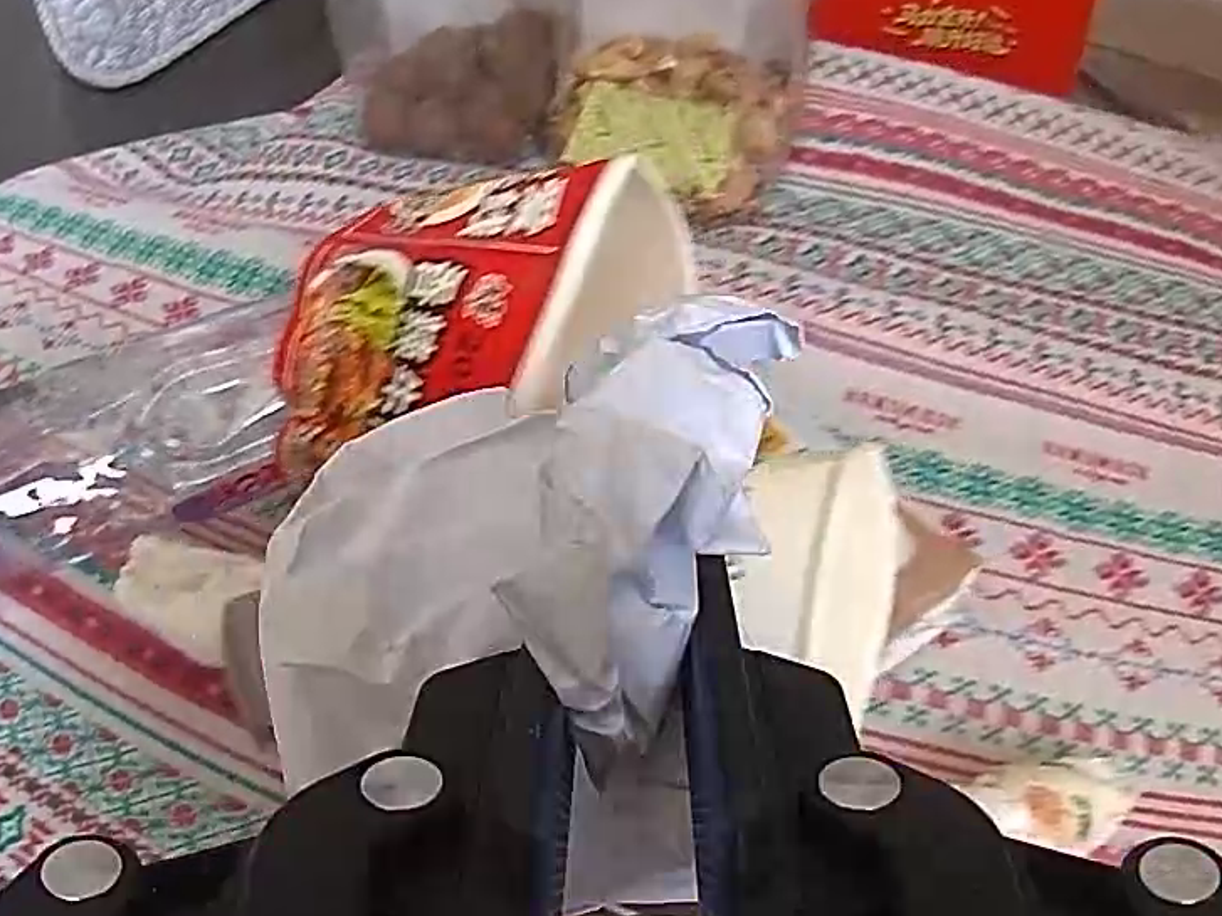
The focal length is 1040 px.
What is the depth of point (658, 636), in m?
0.092
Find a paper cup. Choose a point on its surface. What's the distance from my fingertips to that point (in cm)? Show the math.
Where the fingertips would meet: at (648, 616), depth ~ 12.9 cm
Paper cup: at (483, 283), depth ~ 22.8 cm
Ahead = object depth - fingertip depth = 22.8 - 12.9 = 9.9 cm
Right of the fingertips ~ -3.6 cm
Down from the fingertips ~ -4.7 cm
Distance = sqrt(ahead**2 + right**2 + down**2) = sqrt(9.9**2 + (-3.6)**2 + (-4.7)**2) = 11.5 cm
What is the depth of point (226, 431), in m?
0.303
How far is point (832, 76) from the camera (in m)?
0.481
